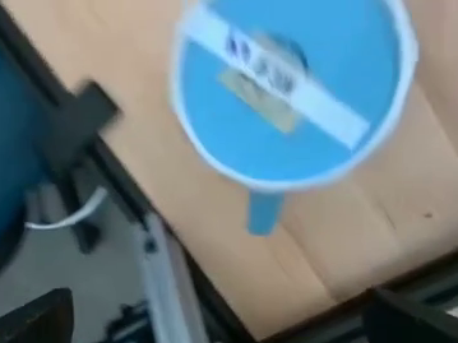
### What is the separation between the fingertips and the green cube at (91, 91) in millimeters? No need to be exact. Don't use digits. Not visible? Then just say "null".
null

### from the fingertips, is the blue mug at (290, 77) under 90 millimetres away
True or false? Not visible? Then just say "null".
true

